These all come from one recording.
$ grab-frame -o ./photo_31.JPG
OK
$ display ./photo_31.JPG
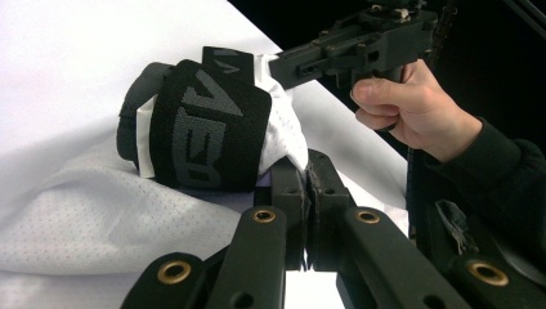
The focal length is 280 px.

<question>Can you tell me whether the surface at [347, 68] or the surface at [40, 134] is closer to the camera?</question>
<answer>That would be the surface at [40, 134].</answer>
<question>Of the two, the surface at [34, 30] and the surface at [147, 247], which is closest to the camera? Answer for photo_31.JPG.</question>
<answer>The surface at [147, 247] is the nearer one.</answer>
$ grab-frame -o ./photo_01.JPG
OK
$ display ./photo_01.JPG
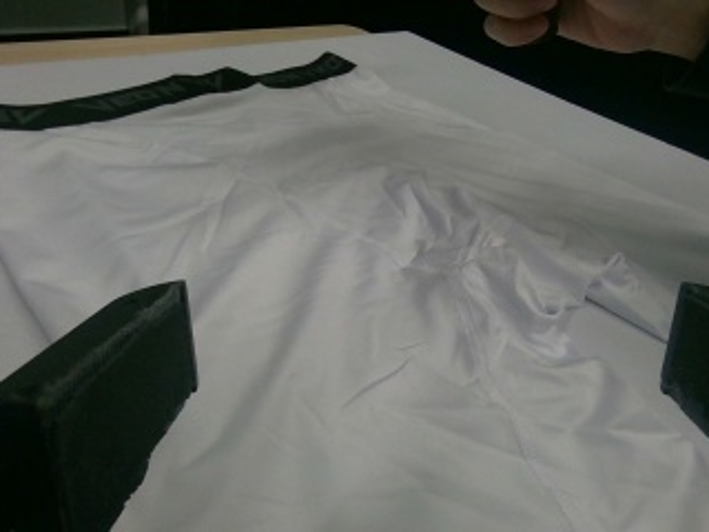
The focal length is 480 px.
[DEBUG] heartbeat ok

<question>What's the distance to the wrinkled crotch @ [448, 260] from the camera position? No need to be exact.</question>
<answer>Approximately 252 millimeters.</answer>
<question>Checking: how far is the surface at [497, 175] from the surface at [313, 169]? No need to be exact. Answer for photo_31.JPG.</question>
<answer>They're about 274 millimeters apart.</answer>
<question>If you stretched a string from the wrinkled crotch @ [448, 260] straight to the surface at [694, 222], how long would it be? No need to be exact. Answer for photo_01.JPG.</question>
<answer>That's roughly 263 millimeters.</answer>
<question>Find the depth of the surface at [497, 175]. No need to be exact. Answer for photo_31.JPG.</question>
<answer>The depth is 276 millimeters.</answer>
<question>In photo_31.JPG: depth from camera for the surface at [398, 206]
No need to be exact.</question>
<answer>About 321 millimeters from the camera.</answer>
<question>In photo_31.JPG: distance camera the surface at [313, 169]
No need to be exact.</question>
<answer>Close to 99 millimeters.</answer>
